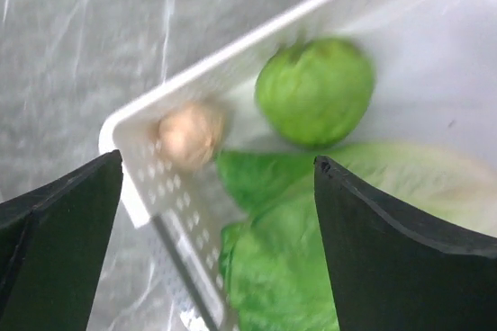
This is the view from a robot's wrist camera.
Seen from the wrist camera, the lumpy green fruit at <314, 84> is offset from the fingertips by 5 cm right.
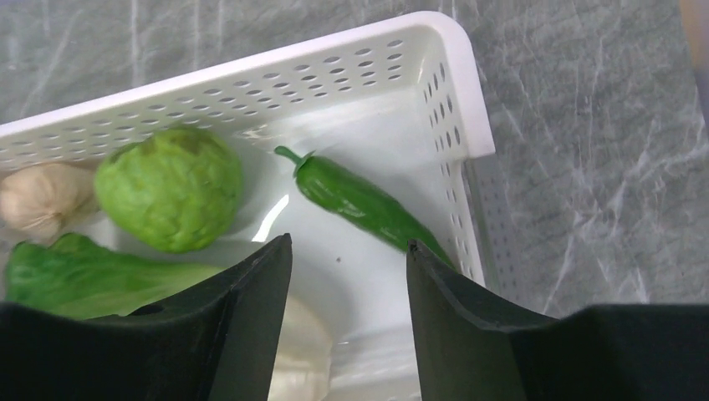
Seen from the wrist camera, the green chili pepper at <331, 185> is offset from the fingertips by 1 cm left.
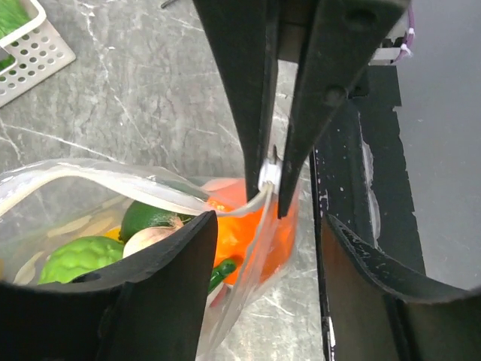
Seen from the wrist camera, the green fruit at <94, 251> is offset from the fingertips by 12 cm left.
